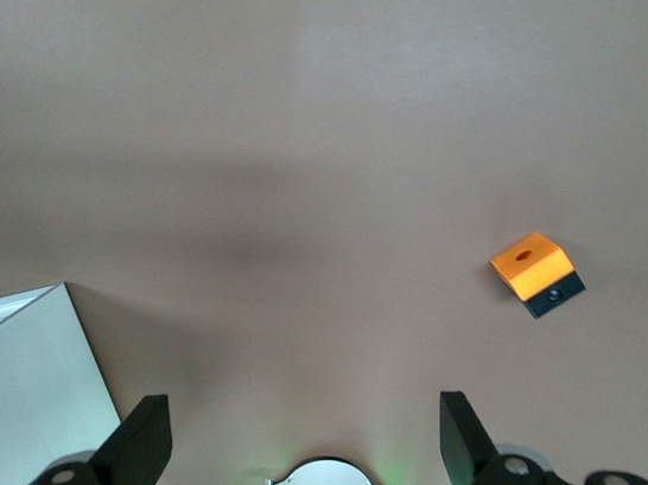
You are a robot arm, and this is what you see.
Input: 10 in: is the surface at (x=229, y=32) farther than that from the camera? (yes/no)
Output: yes
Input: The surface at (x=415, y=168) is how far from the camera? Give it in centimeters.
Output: Its depth is about 58.3 cm.
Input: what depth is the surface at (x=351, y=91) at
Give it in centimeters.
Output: 55.8 cm from the camera.
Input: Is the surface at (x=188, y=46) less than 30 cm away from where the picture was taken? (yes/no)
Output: no
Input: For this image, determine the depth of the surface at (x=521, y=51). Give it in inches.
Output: Roughly 21.1 in from the viewpoint.
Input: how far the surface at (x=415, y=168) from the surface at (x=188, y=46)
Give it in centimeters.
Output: Roughly 31.6 cm in a straight line.
